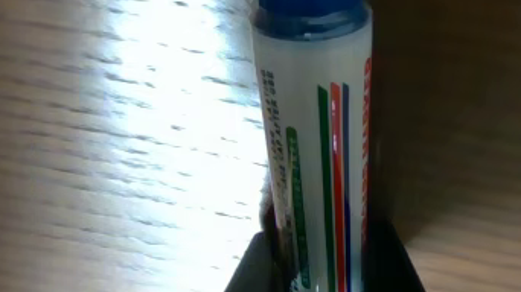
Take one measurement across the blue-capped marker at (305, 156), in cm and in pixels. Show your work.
Physical span ≈ 1.3 cm
Edges: (268, 156), (367, 156)
Span in pixels = 367 - 268 = 99 px
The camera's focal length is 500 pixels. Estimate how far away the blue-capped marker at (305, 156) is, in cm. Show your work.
Depth = focal length × physical span / span in pixels = 500 × 1.3 / 99 = 6.6 cm
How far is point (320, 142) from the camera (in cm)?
6.4
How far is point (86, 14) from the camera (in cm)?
7.7
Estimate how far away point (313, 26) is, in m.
0.06
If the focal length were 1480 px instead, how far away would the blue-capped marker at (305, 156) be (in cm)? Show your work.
Depth = focal length × physical span / span in pixels = 1480 × 1.3 / 99 = 19.4 cm
